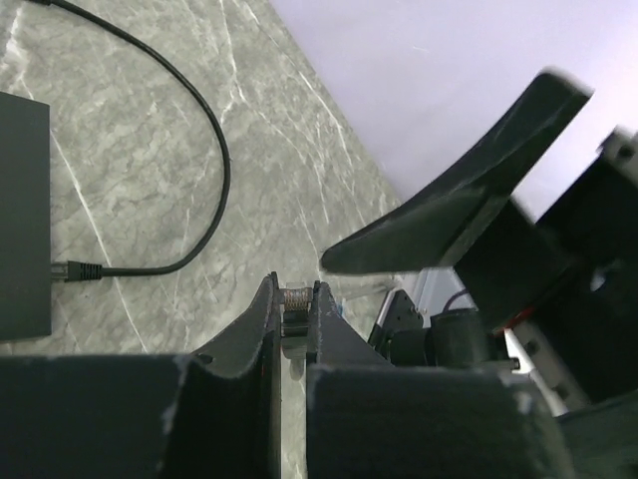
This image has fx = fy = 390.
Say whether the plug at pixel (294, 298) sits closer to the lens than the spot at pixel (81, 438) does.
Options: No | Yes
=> No
